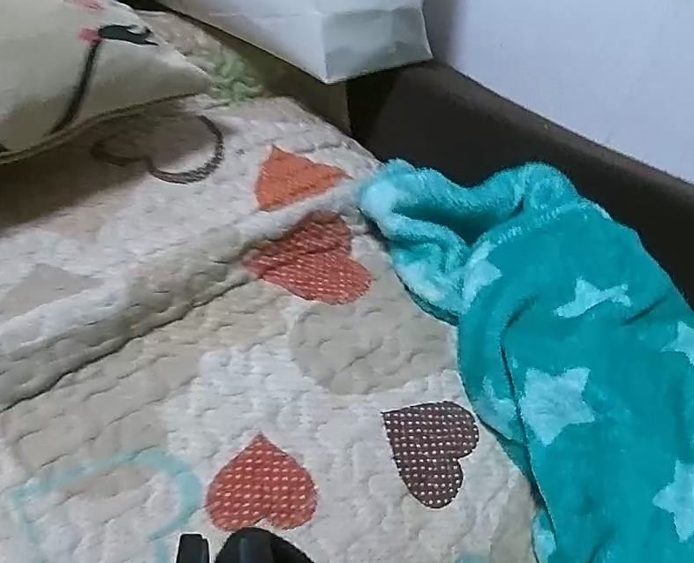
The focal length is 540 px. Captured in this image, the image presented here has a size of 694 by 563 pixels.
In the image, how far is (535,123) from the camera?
0.517 metres

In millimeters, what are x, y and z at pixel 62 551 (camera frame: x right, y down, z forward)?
(-139, 132, 216)

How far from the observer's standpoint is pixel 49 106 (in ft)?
1.030

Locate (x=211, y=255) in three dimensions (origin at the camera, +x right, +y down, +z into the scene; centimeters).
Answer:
(-8.8, -1.8, 35.0)

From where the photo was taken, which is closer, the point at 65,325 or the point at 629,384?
the point at 65,325

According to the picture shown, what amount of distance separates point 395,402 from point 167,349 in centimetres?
15.4

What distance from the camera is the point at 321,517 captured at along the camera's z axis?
0.938 ft

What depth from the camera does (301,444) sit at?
31.3 cm

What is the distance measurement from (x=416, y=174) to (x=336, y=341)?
14.7cm

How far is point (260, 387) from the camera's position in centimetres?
32.9

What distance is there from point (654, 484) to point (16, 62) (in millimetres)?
486

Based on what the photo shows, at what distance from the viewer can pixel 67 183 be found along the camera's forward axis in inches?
15.12

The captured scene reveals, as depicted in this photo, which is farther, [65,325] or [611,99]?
[611,99]

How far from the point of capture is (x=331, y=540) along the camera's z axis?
27.8 centimetres

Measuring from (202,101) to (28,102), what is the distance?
0.239m

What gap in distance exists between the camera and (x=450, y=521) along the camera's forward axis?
0.312 m
